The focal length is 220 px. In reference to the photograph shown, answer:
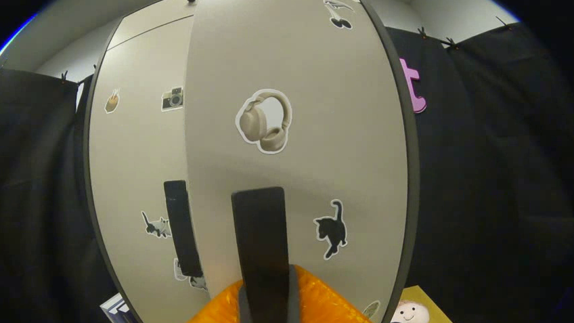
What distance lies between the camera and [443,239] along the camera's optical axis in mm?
699

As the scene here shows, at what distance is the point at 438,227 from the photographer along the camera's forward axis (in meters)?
0.70

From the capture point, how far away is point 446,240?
0.70m

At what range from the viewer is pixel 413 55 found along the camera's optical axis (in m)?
0.77

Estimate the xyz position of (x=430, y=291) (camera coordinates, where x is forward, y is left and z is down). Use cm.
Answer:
(68.0, -70.6, 65.2)

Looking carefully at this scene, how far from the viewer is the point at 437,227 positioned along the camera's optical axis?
701 mm

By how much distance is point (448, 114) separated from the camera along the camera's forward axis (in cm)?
72.9

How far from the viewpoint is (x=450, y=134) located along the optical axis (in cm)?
72.6

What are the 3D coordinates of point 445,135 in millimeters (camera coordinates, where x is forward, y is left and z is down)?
(727, -658, -147)

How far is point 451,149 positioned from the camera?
0.72 metres

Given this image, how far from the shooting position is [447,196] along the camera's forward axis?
2.340ft
